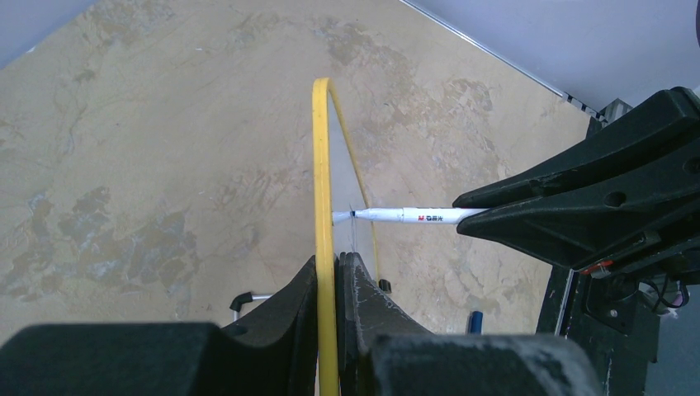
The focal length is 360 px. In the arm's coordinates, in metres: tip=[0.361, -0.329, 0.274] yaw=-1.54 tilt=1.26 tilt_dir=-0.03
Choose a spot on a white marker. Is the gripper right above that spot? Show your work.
White marker: pixel (392, 214)
Spot straight below the gripper: (336, 259)
Offset right in the image ≈ 0.042 m
Offset up in the image ≈ 0.046 m
Image right, in the arm's axes = (cos(yaw), sin(yaw)) = (cos(-1.54), sin(-1.54)) = (0.031, -1.000)
Image up, in the arm's axes = (-sin(yaw), cos(yaw)) = (1.000, 0.031)
Move = offset right * image right + offset up * image up = 0.042 * (0.031, -1.000) + 0.046 * (1.000, 0.031) = (0.047, -0.041) m
New position = tip + move = (0.361, -0.329) + (0.047, -0.041) = (0.408, -0.370) m
Length of the move = sqrt(0.047^2 + (-0.041)^2) = 0.062 m
Lined up (within 0.02 m)? 0.062 >= 0.02, so no
